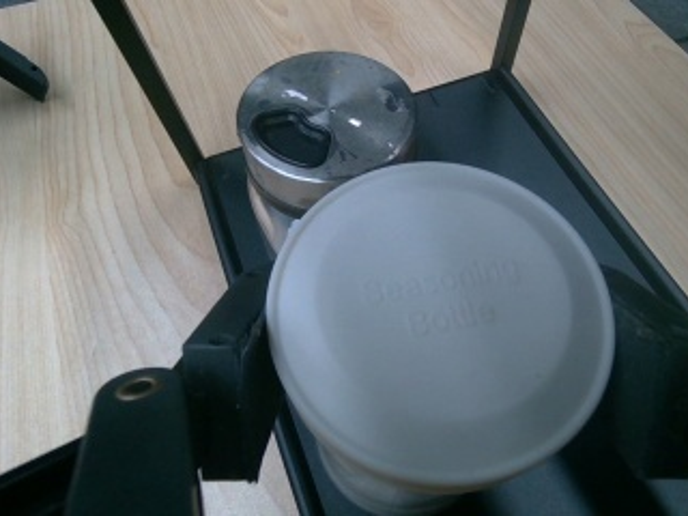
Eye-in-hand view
**Question:** distance camera the spot at x=413, y=291
I need it in cm.
**Answer:** 8

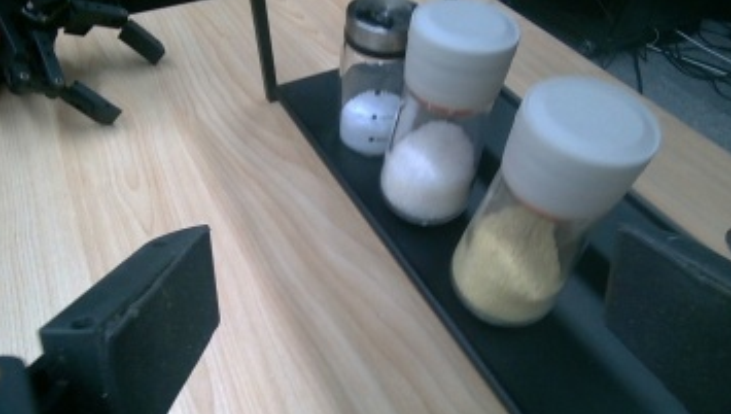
**Question:** distance camera the spot at x=353, y=211
I need it in cm.
**Answer:** 34

